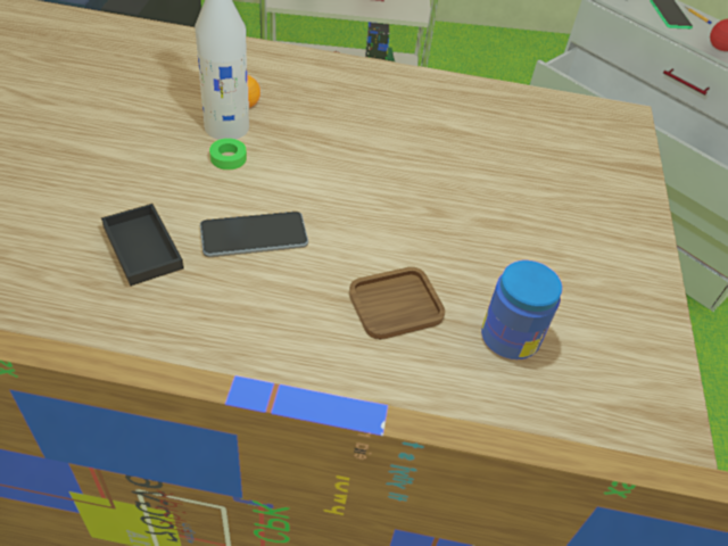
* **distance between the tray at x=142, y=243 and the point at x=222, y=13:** 36 centimetres
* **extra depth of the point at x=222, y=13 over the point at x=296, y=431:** 63 centimetres
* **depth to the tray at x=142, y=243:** 102 centimetres
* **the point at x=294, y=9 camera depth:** 214 centimetres
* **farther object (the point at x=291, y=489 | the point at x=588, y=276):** the point at x=588, y=276
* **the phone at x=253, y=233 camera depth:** 105 centimetres
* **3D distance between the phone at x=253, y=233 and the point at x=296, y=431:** 66 centimetres
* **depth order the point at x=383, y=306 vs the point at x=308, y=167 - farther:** the point at x=308, y=167
